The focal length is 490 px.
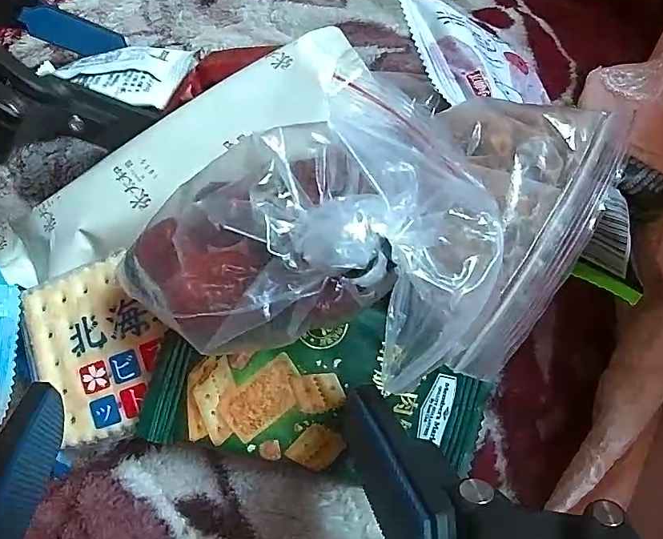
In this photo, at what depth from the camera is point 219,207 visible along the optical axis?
0.104m

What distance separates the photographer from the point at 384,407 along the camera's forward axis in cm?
10.6

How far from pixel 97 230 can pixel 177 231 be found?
0.193ft

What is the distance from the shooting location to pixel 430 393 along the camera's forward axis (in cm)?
12.0

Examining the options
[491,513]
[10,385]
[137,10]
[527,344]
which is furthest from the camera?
[137,10]

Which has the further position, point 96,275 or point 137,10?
point 137,10

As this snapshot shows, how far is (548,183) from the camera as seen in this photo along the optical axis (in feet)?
0.404

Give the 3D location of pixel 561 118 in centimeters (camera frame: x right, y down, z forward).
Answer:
(7.2, -4.3, 13.2)

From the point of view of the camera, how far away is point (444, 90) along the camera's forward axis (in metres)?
0.161

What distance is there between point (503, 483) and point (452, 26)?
165mm

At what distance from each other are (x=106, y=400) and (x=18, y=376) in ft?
0.123

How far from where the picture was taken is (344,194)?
9.8 cm

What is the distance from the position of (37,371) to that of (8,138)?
0.075 metres

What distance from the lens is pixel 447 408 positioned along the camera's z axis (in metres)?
0.119

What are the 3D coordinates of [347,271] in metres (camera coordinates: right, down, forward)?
(0.003, 0.000, 0.098)

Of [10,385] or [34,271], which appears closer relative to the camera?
[10,385]

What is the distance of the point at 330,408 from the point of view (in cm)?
12.0

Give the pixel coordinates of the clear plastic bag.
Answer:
(370, 221)
